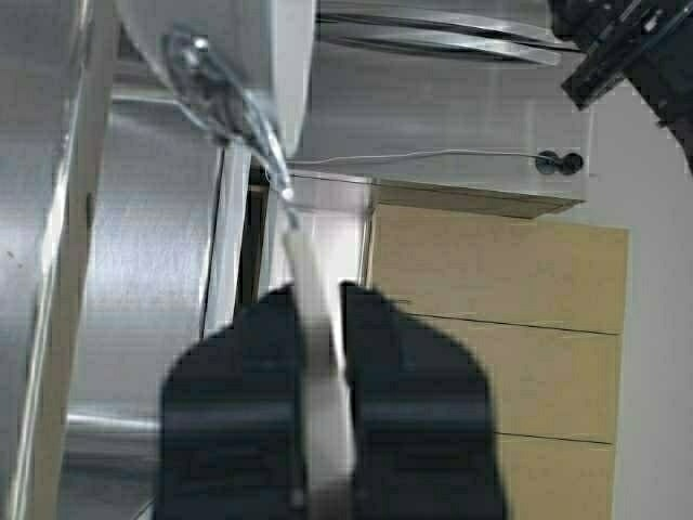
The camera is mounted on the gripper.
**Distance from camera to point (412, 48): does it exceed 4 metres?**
No

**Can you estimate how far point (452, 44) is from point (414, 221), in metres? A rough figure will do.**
0.5 metres

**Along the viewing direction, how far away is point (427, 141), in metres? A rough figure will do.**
1.6 metres

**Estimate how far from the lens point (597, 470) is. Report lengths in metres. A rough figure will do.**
1.9 metres

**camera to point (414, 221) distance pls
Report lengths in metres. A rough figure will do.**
1.9 metres

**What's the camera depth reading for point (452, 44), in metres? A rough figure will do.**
1.6 metres

